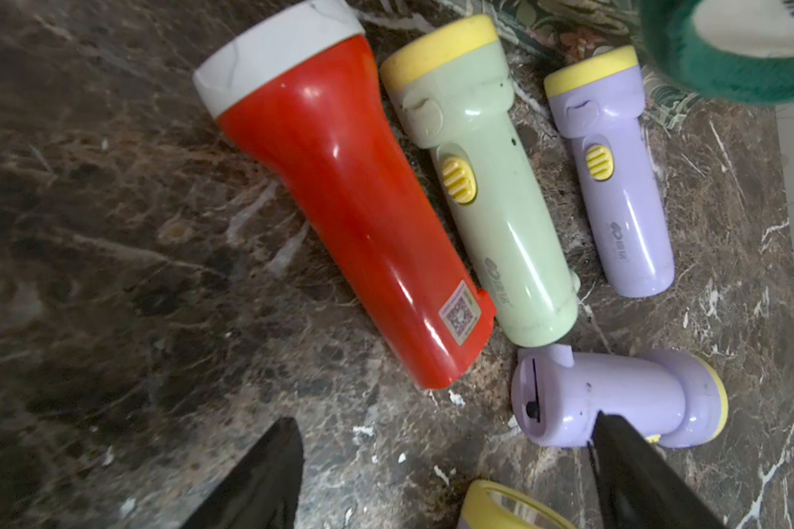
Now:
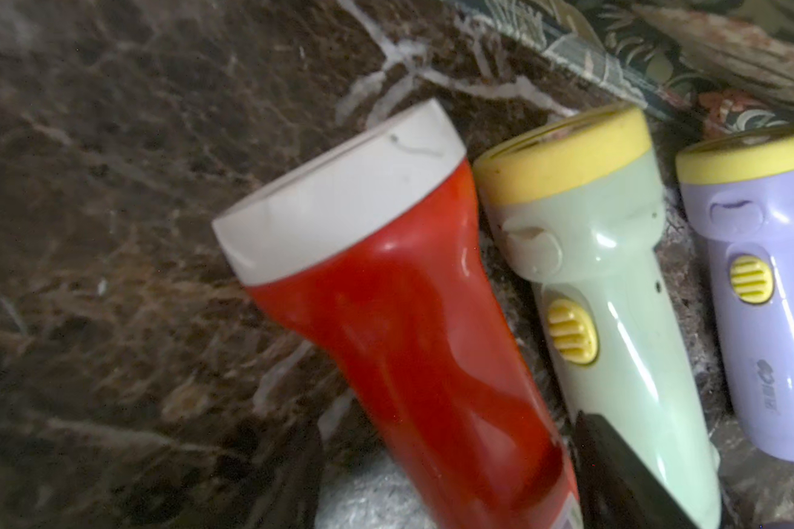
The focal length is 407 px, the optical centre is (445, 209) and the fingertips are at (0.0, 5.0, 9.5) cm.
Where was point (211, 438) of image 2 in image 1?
[196, 258]
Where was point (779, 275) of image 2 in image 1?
[616, 155]
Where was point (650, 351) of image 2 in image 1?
[511, 187]
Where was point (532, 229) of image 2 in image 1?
[421, 100]
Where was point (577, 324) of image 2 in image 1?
[460, 170]
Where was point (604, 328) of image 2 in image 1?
[479, 171]
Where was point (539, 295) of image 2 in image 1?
[435, 159]
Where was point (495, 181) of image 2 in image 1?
[393, 70]
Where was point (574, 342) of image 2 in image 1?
[460, 185]
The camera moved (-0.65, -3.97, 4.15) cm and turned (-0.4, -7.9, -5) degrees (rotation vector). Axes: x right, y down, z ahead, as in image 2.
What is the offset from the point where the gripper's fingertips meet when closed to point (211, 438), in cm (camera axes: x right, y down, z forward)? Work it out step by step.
In image 1: (196, 258)
Lens distortion: small
Corrected for the turn = (196, 258) rotated by (0.4, 7.9, 5) degrees = (265, 234)
Disparity in y = 234 − 438 = -204 px
Pixels from centre = 234 − 209 = 25 px
Depth = (focal length × move down − pixels from centre × move ahead) / disparity = (407 × (-3.97) − 25 × 4.15) / (-204) = (-1615.79 − 103.75) / (-204) = -1719.54 / (-204) = 8.4 cm
Right of the camera ≈ -4.8 cm
Down from the camera ≈ 4.4 cm
From the fingertips = (right, down, depth) − fingertips = (-4.8, 4.4, 8.4) − (0.0, 5.0, 9.5) = (-4.8, -0.6, -1.1) cm
Between the fingers? maybe
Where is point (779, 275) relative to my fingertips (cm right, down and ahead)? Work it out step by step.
In image 1: (616, 155)
Lens distortion: small, but non-square pixels can throw off triangulation
Estimated depth ≈ 14.5 cm
Right of the camera ≈ 12.0 cm
Down from the camera ≈ 2.2 cm
From the fingertips = (right, down, depth) − fingertips = (12.0, 2.2, 14.5) − (0.0, 5.0, 9.5) = (12.0, -2.8, 5.0) cm
Between the fingers? no
